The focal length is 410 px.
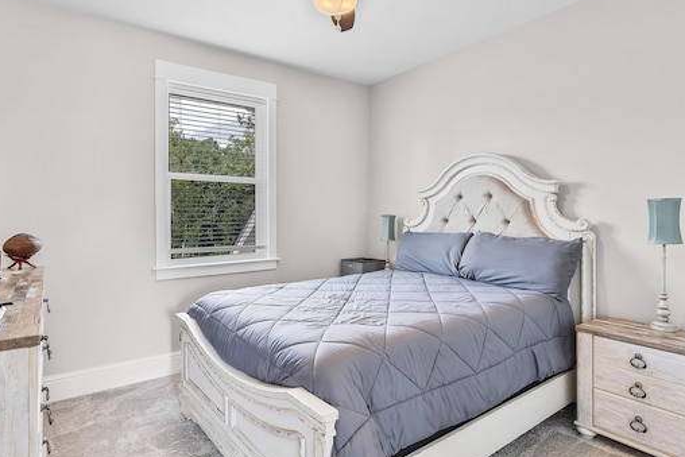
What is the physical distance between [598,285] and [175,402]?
2.80 metres

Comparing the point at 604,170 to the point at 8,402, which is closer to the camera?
the point at 8,402

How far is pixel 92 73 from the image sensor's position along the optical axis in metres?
2.78

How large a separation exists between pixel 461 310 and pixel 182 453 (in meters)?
1.59

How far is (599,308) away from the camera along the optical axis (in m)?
2.65

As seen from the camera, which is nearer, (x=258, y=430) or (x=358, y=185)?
(x=258, y=430)

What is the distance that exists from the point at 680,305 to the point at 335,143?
2.93 metres

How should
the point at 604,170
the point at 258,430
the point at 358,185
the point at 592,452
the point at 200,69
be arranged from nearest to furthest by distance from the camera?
the point at 258,430 → the point at 592,452 → the point at 604,170 → the point at 200,69 → the point at 358,185

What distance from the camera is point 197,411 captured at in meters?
2.25

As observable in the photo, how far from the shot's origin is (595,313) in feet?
8.70

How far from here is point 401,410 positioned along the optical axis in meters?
1.54

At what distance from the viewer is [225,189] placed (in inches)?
137

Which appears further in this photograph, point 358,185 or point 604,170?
point 358,185

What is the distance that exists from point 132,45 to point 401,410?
2989 mm

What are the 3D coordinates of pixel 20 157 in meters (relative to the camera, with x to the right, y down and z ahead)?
(-2.04, -0.45, 2.55)

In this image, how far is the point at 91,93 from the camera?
2780 mm

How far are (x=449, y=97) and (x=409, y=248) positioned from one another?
1358mm

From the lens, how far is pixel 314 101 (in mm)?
3946

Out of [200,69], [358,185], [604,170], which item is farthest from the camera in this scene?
[358,185]

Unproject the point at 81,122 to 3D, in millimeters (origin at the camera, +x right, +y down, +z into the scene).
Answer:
(-1782, -728, 2750)

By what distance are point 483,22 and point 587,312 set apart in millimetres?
2100

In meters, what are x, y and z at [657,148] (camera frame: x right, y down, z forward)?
(1.80, -0.46, 2.41)

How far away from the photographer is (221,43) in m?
3.21
